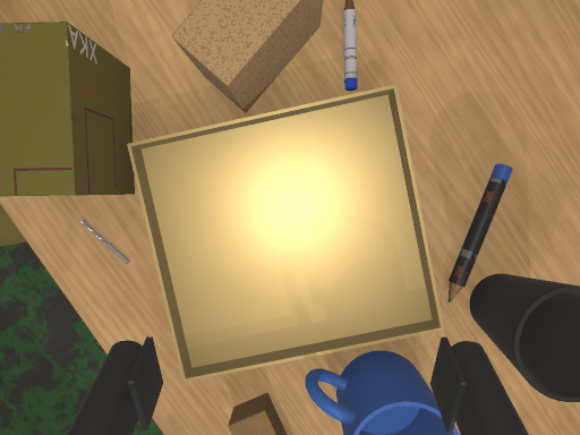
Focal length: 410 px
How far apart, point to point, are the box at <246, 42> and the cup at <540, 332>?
Around 31.6 cm.
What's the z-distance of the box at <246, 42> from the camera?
Depth: 25.5 cm.
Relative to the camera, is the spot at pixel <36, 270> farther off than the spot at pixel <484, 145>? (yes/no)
yes
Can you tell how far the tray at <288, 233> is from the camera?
35.1 cm from the camera.
